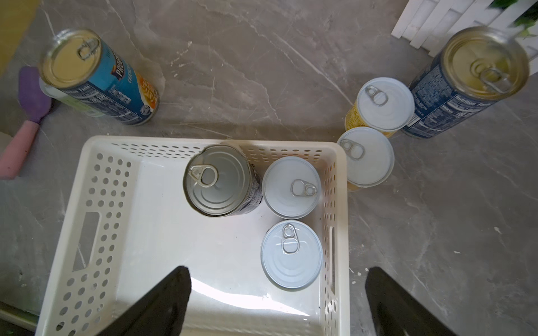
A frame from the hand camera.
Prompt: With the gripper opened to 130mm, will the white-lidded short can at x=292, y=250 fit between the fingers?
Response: Yep

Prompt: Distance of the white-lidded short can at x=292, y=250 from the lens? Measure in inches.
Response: 9.1in

